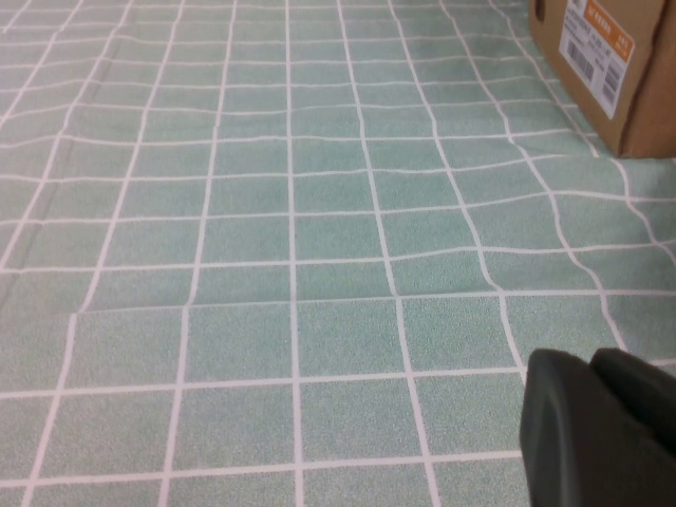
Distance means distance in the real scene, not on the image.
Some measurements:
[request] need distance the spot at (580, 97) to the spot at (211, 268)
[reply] The distance is about 11.2in.
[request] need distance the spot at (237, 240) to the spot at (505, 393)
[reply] The distance is about 6.1in.
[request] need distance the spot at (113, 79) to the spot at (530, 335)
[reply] The distance is about 14.0in.
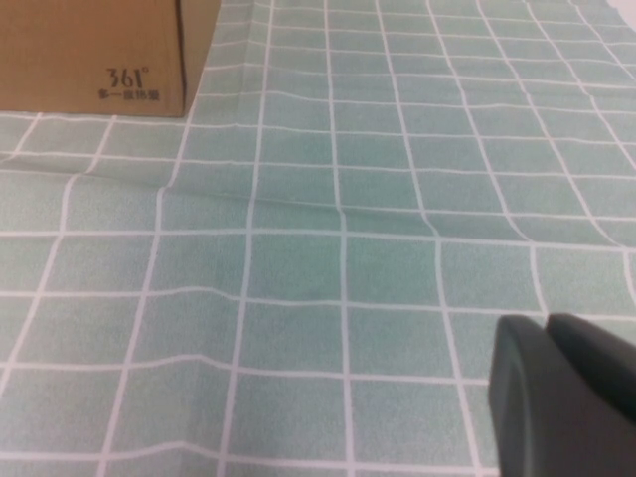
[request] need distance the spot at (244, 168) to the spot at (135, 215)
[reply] The distance is about 2.9in.
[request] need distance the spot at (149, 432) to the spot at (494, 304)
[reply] The distance is about 6.4in.
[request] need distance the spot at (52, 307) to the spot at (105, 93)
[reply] The distance is about 6.4in.
